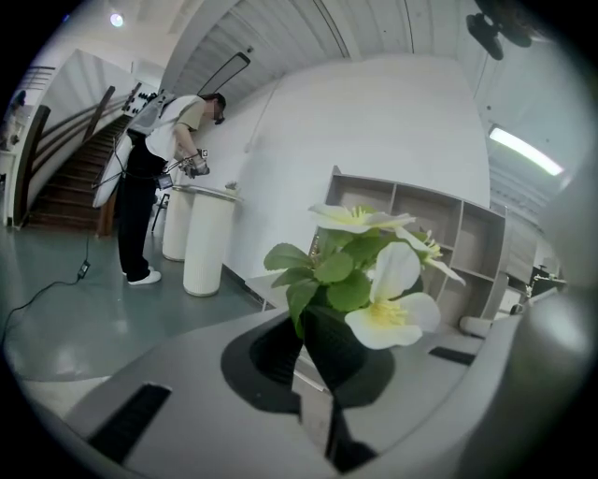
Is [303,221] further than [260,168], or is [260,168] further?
[260,168]

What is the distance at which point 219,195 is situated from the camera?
789 mm

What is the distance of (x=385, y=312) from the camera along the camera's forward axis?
0.071 meters

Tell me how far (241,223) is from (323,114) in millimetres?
1153

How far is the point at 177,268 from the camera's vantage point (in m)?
1.054

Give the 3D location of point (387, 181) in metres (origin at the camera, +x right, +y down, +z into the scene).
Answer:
(0.384, -0.257, 0.546)

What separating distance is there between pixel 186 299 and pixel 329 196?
1.124m

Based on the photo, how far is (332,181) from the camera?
2.245ft

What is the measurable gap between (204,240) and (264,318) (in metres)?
0.956

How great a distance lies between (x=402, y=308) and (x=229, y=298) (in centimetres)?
116.2

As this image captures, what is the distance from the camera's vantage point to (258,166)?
1189mm

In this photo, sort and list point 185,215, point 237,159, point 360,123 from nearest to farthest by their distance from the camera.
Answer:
point 360,123 → point 185,215 → point 237,159

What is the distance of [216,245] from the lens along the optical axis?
878 millimetres

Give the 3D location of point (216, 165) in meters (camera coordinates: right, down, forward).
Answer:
(-1.172, -1.021, 1.656)

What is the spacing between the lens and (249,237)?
1161 millimetres

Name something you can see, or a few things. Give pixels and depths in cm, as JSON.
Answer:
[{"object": "blooms", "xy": [377, 281], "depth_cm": 7.9}]

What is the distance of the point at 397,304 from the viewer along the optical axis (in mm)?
71

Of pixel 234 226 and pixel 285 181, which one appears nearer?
pixel 285 181
